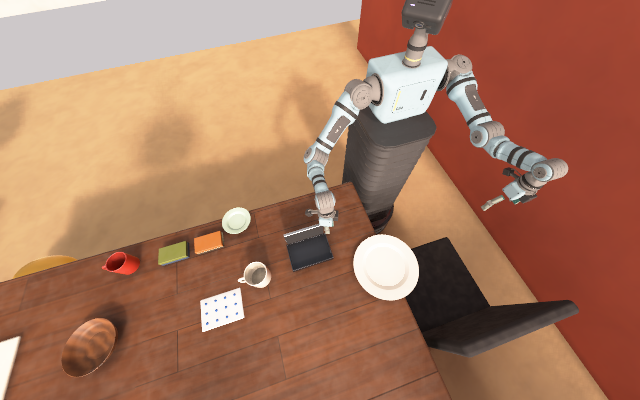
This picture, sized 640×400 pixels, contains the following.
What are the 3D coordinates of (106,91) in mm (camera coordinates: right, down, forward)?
(-2913, -1481, 3058)

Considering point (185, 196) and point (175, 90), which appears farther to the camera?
point (175, 90)

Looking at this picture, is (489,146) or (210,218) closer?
(489,146)

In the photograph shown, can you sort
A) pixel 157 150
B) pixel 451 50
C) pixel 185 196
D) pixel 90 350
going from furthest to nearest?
pixel 157 150, pixel 185 196, pixel 451 50, pixel 90 350

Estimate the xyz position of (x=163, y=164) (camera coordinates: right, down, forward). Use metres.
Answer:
(-1.697, -0.385, 2.431)

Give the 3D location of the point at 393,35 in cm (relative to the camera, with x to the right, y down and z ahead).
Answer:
(80.6, -180.3, 245.7)

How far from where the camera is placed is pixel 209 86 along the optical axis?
9.981ft

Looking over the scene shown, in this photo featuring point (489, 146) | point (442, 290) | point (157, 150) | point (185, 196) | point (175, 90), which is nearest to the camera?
point (489, 146)

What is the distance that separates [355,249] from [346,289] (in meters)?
0.191

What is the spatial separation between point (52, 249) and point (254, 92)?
2.591 meters

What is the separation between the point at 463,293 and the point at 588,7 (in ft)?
4.969

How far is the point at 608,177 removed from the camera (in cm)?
113.7

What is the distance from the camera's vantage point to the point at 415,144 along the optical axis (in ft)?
3.342

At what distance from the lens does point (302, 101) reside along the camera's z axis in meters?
2.843

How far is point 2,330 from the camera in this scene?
0.979 meters

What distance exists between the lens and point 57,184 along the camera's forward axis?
234.7cm

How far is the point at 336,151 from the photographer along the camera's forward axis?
244.4 cm

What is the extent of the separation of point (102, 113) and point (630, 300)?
196.42 inches

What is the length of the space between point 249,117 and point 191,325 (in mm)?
2370

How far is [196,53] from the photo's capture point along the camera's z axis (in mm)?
3432

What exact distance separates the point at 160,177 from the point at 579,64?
324.6 centimetres

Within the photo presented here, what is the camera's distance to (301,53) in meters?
3.347

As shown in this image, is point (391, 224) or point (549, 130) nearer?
point (549, 130)
